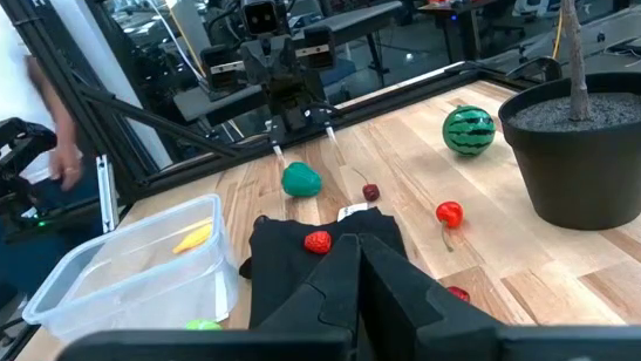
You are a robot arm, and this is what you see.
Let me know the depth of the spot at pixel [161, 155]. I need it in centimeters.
349.9 centimeters
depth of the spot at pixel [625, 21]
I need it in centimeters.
314.6 centimeters
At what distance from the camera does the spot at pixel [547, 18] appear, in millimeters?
2877 millimeters
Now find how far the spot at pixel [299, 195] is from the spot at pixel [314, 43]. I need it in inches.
8.4 inches
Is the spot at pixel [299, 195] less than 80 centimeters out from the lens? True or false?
True
